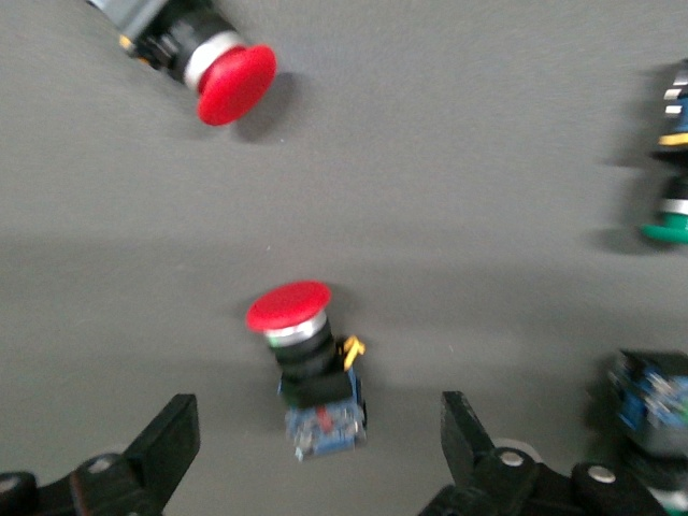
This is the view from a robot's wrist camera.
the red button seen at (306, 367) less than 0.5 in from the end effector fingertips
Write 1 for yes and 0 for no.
0
